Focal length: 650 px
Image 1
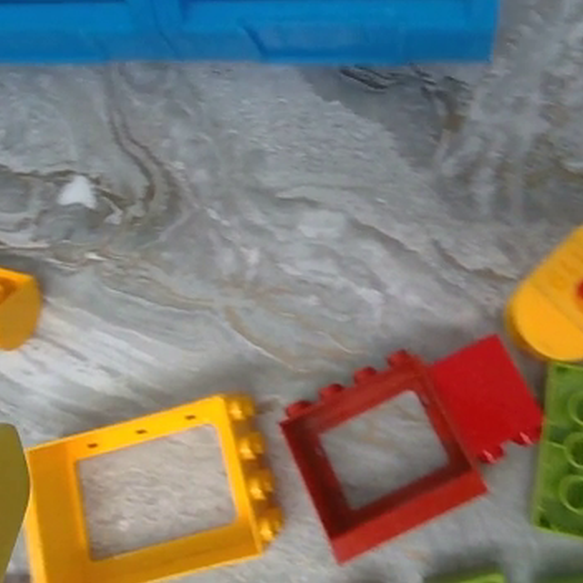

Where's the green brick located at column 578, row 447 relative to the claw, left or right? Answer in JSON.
{"answer": "right"}
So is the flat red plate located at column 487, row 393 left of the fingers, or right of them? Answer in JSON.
{"answer": "right"}
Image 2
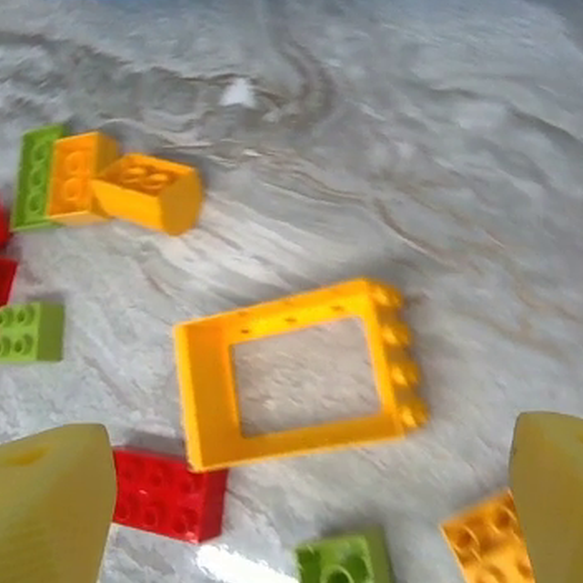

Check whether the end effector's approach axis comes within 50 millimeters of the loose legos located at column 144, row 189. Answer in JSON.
{"answer": false}
